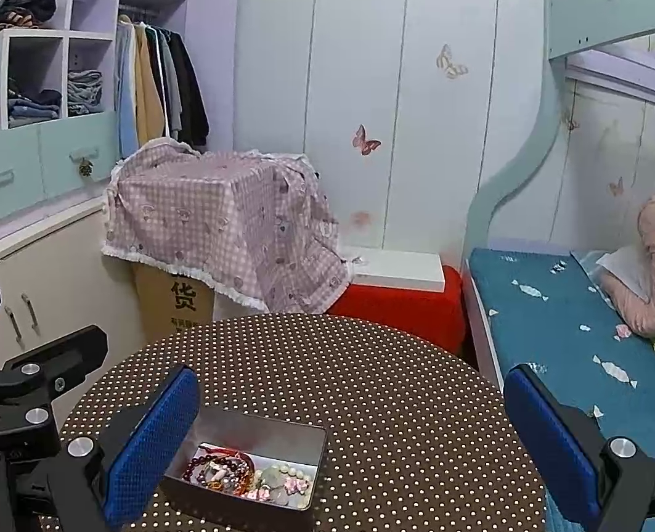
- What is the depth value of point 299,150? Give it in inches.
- 65.1 in or so.
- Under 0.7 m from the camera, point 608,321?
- no
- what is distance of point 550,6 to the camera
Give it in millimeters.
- I'd say 1106 mm.
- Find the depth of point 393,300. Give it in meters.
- 1.464 m, roughly.
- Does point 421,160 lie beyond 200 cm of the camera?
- no
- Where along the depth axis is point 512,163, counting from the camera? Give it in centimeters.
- 146.3 cm from the camera.
